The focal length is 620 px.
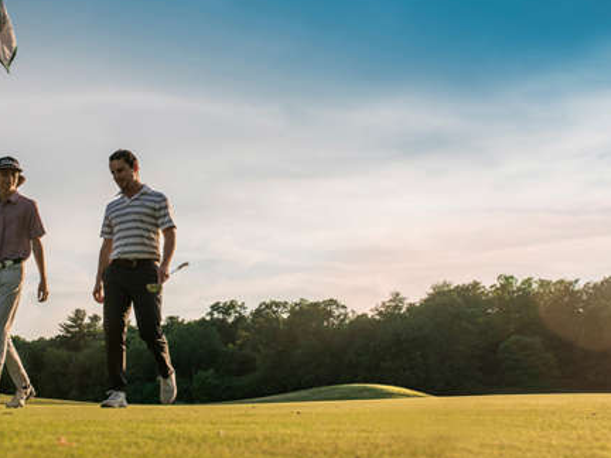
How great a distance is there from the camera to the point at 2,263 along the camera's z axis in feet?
20.0

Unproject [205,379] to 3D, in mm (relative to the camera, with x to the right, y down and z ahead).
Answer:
(-10133, 15273, 61506)

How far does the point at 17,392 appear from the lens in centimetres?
624

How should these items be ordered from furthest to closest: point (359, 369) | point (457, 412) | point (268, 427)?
point (359, 369), point (457, 412), point (268, 427)

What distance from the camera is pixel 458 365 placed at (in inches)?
2273

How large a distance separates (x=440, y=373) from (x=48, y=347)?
1907 inches

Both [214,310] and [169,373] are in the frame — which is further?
[214,310]

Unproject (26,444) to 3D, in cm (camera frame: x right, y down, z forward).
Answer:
(-110, 85, 231)

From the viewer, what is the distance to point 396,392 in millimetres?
24476

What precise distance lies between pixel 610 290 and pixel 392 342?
70.7 feet

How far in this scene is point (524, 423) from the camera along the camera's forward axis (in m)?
4.23

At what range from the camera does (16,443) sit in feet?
7.70

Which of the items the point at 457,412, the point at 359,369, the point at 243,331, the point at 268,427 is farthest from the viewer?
the point at 243,331

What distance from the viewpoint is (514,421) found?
4.41 m

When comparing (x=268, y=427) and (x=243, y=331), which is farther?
(x=243, y=331)

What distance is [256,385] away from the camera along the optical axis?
61.8 m

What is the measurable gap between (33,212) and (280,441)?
15.4 feet

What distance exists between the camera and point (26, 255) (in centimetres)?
621

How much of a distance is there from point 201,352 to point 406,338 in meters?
23.2

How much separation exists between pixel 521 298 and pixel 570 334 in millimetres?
5909

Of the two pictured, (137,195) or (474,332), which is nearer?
(137,195)

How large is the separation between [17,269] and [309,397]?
19.9 metres

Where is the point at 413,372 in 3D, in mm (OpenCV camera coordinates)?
(9610, 12956, 56637)
